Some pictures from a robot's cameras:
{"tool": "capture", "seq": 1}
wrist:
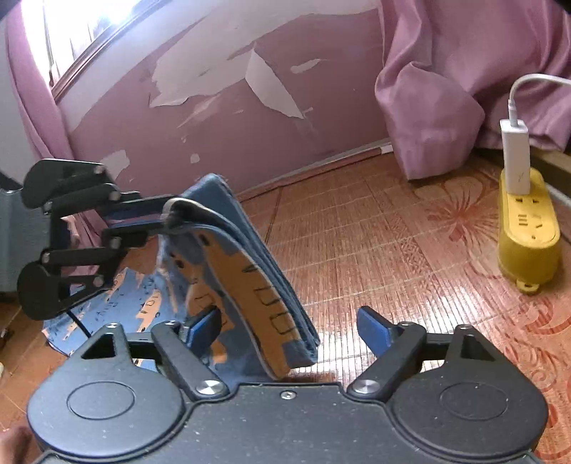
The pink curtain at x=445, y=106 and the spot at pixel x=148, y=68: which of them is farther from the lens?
the spot at pixel x=148, y=68
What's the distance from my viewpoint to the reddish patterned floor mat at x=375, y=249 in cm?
25.0 cm
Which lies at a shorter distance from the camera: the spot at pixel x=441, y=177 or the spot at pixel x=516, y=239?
the spot at pixel x=516, y=239
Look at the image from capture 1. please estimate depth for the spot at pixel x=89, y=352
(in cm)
6.9 cm
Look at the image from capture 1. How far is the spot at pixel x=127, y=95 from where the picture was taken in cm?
54.9 cm
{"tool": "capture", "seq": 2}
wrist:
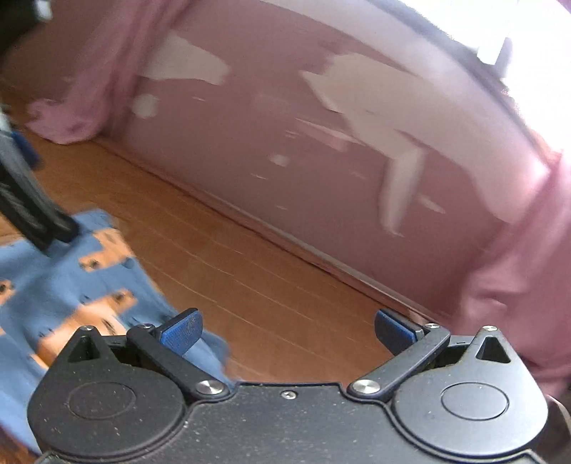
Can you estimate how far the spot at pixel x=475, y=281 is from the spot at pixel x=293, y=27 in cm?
67.5 cm
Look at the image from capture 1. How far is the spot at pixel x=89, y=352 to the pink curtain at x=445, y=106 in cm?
42.5 cm
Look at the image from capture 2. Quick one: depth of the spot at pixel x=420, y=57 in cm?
43.8 cm
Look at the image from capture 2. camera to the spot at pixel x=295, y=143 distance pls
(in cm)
53.5 cm
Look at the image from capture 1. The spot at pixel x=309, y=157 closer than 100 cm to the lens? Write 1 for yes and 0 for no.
1
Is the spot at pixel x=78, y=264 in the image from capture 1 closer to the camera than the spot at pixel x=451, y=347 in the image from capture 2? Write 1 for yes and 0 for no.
0
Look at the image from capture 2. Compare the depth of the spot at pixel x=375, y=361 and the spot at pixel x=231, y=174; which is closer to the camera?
the spot at pixel x=375, y=361
